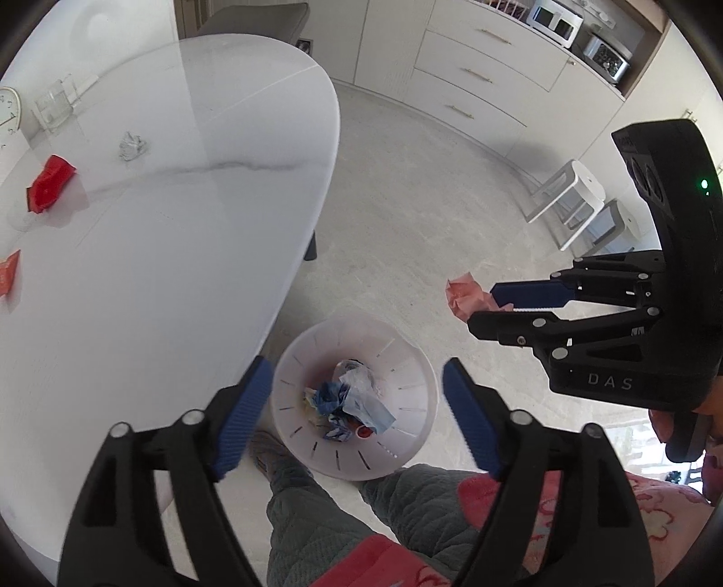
The image puts point column 238, row 305 at a depth of 0.19 m.
Along the camera's viewing axis, point column 161, row 438 is 0.06 m out.
Point column 522, row 183 lies at roughly 1.48 m from the camera.
In camera coordinates, point column 482, row 236 has a depth of 1.23 m.
In the comparison between point column 441, row 254 and point column 513, row 165, the closer to the camera is point column 441, row 254.
Point column 479, row 222 lies at roughly 1.27 m from the camera.
A string stretched from point column 482, row 236 to point column 441, row 254 would measure 0.28 m.
